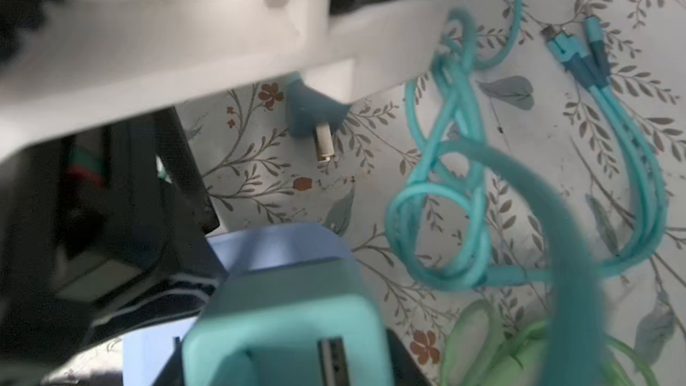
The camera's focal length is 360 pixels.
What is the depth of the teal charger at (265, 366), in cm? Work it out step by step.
Actual size: about 3.9 cm
Edges: (184, 380), (387, 347)
Size in pixels = sqrt((387 - 184)^2 + (380 - 347)^2) = 206 px
Distance from the camera = focal length * actual size / size in pixels = 360 * 3.9 / 206 = 6.8 cm
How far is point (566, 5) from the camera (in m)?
0.21
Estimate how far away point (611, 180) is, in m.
0.19
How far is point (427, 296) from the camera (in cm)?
17.5
